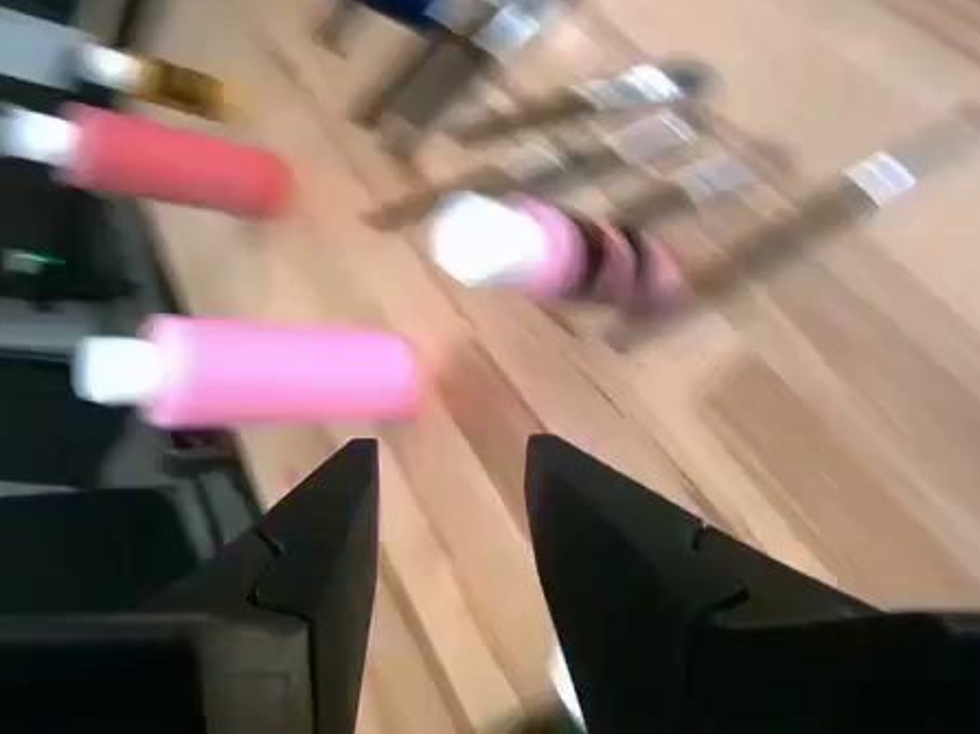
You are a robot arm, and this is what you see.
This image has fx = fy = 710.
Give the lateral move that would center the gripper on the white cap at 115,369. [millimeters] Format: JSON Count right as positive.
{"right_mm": -126}
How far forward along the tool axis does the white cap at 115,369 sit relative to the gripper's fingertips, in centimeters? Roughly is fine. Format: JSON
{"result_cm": 17}
